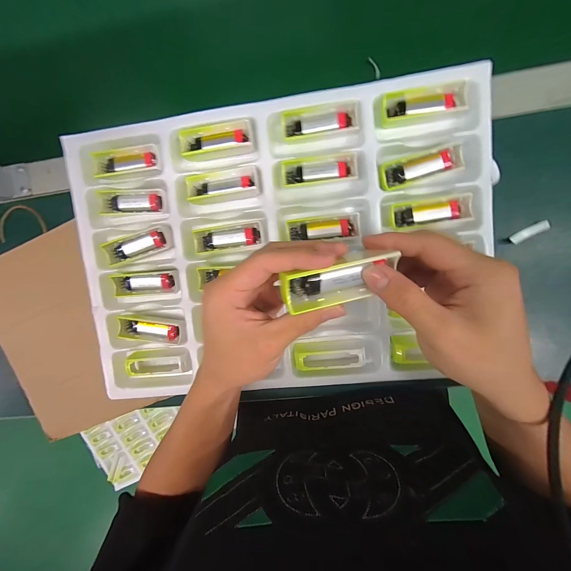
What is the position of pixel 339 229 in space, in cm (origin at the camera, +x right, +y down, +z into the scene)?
(6.0, -6.2, 30.7)

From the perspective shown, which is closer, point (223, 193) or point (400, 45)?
point (223, 193)

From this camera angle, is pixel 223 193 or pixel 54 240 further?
pixel 54 240

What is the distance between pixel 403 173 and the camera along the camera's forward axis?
294mm

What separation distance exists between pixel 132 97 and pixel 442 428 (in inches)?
42.21

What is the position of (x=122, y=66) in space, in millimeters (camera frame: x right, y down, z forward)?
(-453, -609, 769)

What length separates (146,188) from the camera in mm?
322

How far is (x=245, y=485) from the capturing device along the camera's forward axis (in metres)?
0.220

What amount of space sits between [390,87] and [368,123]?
0.041 m

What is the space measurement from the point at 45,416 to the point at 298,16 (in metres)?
1.174

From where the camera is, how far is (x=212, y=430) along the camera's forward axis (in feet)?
0.830

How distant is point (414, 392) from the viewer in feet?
0.994

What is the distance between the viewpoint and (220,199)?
308 mm

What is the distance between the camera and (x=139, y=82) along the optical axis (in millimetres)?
814

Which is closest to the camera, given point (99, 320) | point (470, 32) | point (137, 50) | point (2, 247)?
point (99, 320)

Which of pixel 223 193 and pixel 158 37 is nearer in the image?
pixel 223 193

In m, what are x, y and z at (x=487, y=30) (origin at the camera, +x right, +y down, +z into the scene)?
(0.473, -0.596, 0.647)

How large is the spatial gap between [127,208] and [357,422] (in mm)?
350

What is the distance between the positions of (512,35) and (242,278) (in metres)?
0.873

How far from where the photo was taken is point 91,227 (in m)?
0.335

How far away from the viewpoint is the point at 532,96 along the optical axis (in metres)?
0.300

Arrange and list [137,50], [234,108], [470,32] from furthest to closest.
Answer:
[137,50] > [470,32] > [234,108]

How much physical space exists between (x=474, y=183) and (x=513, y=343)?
0.193 meters
